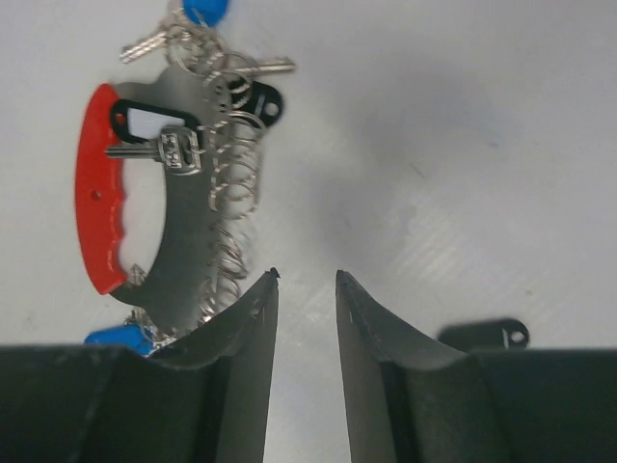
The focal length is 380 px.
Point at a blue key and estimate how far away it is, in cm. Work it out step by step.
Pixel: (127, 335)
Edge pixels: (96, 331), (151, 342)
Apparent size = √((151 − 96)² + (342 − 331)²) = 56 px
Physical size ≈ 3.5 cm
Distance from the camera = focal length × physical size / apparent size = 380 × 3.5 / 56 = 23.8 cm
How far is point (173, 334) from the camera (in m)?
0.22
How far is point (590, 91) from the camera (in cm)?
16.8
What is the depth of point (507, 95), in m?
0.17
